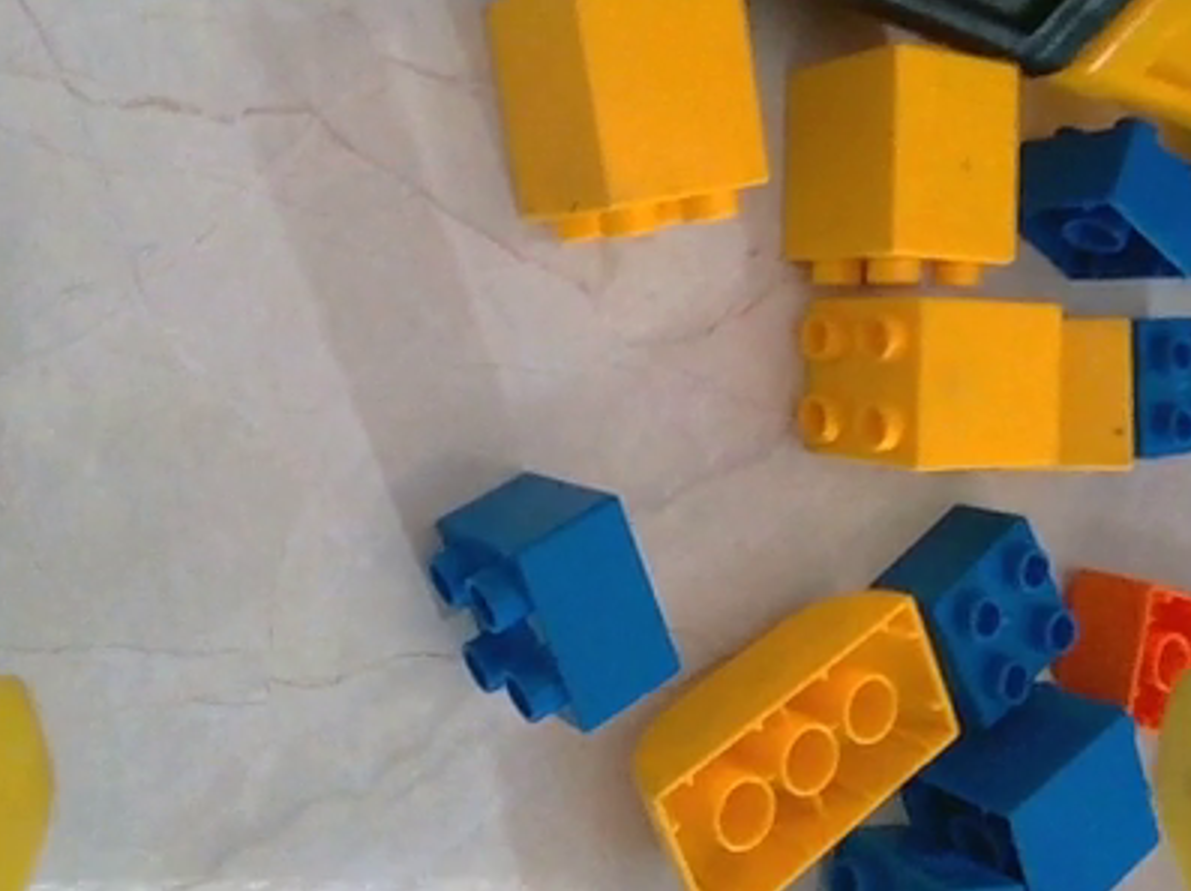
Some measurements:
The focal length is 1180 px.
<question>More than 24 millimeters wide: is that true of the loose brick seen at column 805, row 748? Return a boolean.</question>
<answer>true</answer>
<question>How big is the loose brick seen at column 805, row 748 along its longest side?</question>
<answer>approx. 62 millimeters</answer>
